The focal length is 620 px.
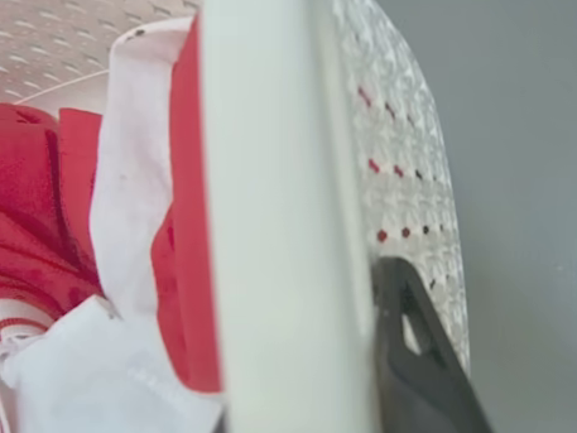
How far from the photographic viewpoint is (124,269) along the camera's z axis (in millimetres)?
168

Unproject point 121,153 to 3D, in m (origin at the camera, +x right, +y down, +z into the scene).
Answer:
(-0.046, -0.018, 0.177)

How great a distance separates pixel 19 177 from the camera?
0.21 meters

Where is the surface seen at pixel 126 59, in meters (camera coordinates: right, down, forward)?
(-0.046, -0.046, 0.183)

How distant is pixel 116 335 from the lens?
16.9cm

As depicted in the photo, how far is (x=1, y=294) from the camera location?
0.623 feet

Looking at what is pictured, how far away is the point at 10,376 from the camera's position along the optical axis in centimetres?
17.6

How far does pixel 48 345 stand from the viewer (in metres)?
0.17

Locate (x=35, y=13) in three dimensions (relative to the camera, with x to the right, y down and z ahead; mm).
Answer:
(-79, -64, 199)

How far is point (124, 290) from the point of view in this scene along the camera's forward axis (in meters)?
0.17

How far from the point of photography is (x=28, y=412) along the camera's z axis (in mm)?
177

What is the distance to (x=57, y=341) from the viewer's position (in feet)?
0.56
